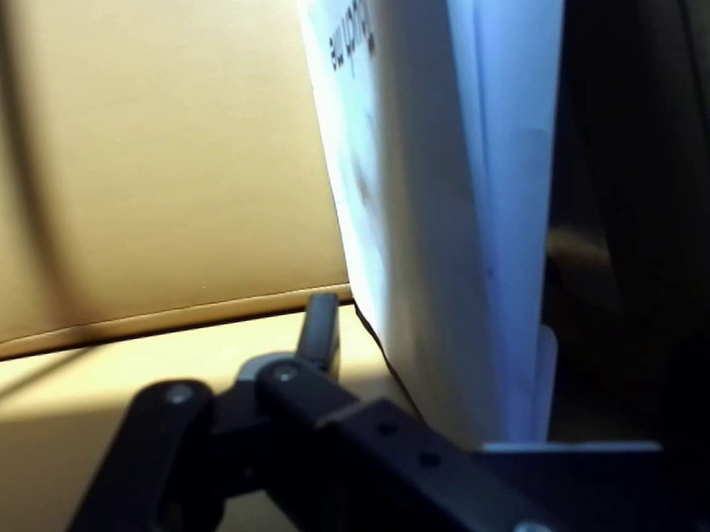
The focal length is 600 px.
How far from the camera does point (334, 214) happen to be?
0.360m

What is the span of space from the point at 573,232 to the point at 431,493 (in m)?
0.126

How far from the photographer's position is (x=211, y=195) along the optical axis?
0.357 meters

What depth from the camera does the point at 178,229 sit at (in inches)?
14.42

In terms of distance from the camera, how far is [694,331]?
0.138 metres

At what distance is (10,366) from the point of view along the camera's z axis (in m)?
0.409

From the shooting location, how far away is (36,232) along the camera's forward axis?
373 mm

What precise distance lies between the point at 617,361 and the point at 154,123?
0.274m

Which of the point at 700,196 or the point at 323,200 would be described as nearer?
the point at 700,196

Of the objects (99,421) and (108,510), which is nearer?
(108,510)

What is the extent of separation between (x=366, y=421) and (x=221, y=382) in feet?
0.701

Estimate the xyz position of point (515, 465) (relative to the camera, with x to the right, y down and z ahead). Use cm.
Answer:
(2.5, 3.1, 9.1)

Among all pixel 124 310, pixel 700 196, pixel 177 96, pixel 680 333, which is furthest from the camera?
pixel 124 310

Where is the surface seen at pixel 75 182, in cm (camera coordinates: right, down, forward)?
(-16.1, -4.8, 35.8)

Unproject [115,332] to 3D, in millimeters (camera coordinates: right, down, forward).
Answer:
(-158, 44, 410)

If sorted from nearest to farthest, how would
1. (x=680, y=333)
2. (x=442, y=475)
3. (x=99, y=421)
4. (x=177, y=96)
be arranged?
(x=442, y=475) < (x=680, y=333) < (x=99, y=421) < (x=177, y=96)

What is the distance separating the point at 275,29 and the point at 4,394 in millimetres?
251

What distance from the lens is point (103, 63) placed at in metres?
0.335

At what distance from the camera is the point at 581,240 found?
17.9 centimetres

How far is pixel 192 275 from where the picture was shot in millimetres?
382

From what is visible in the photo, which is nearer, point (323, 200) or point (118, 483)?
point (118, 483)

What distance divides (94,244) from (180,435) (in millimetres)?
306

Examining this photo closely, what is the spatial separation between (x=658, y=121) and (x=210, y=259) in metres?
0.295
